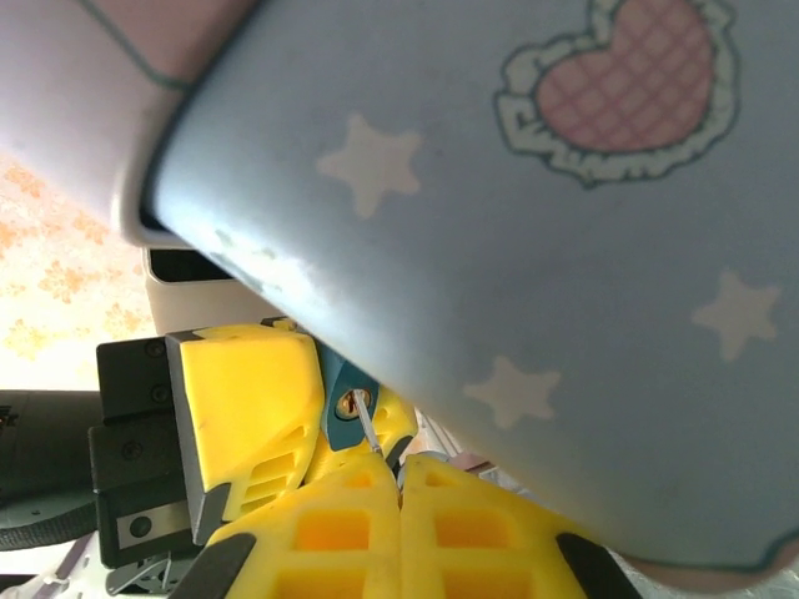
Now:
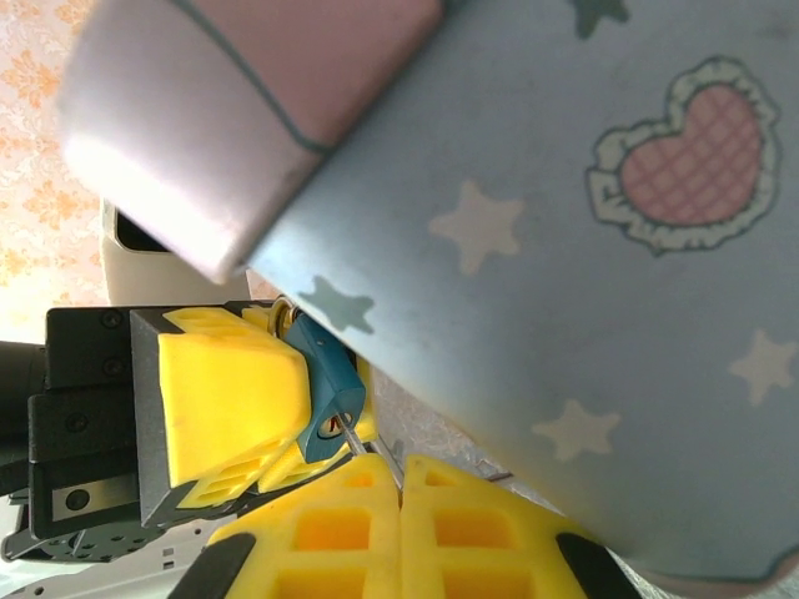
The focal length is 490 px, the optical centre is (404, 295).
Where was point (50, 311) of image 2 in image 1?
[99, 347]
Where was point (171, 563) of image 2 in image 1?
hidden
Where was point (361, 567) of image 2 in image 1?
on the gripper
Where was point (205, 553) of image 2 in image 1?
on the gripper
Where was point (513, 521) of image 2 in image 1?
on the gripper
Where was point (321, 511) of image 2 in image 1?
on the gripper
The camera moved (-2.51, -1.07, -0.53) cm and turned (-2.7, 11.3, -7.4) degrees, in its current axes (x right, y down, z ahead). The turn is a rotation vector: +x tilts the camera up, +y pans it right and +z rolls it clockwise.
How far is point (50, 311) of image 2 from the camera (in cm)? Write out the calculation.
Same point in image 1: (99, 347)
Lens distortion: small
Without the rotation = (99, 347) rotated by (2.7, -11.3, 7.4) degrees = (-59, 277)
Shift in x = -59 - 50 = -109 px
Pixels from centre = -59 - 404 = -463 px
Depth = (focal length * move right - pixels from centre * move ahead) / shift = (490 * (-2.51) - (-463) * (-0.53)) / (-109) = (-1229.9 - 245.39) / (-109) = -1475.29 / (-109) = 13.5 cm
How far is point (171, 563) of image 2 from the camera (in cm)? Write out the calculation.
Same point in image 1: hidden, so can't triangulate
Depth by eye: about 41.7 cm
